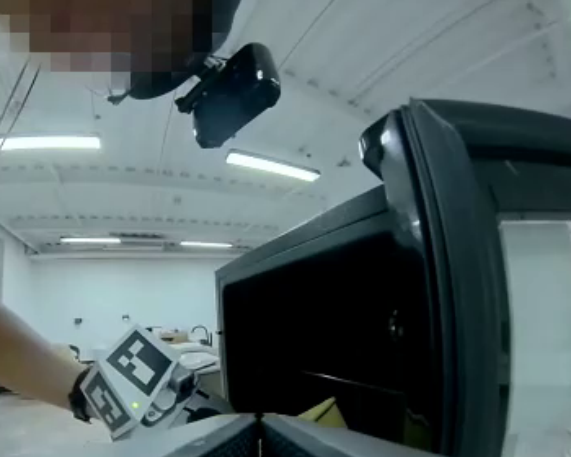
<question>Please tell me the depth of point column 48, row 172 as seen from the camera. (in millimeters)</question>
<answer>Roughly 2541 millimeters from the viewpoint.</answer>
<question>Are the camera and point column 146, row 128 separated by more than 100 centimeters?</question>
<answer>yes</answer>
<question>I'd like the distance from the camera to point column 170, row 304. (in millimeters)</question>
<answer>5079 millimeters.</answer>
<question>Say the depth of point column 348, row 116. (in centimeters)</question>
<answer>Around 244.4 centimeters.</answer>
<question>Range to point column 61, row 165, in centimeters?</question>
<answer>259.5 centimeters or so.</answer>
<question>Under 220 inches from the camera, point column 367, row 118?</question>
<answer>yes</answer>
